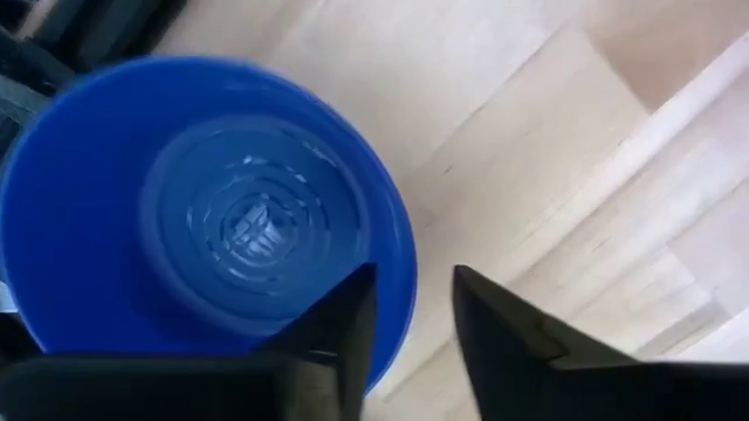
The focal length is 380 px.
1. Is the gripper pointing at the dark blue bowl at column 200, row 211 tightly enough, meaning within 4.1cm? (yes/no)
No.
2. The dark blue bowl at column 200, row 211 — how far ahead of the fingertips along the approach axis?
About 3.7cm.
